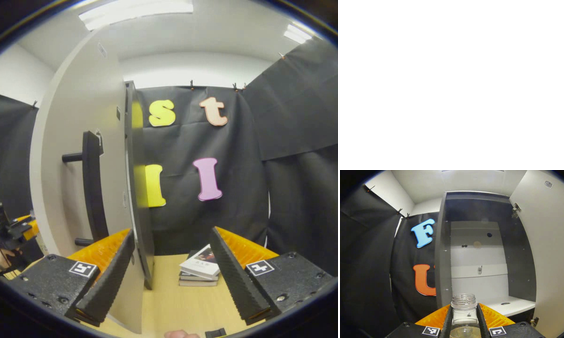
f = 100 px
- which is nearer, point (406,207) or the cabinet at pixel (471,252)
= cabinet at pixel (471,252)
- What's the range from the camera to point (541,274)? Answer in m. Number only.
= 0.199
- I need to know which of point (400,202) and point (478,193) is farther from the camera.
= point (400,202)
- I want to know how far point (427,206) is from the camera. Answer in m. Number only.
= 1.573
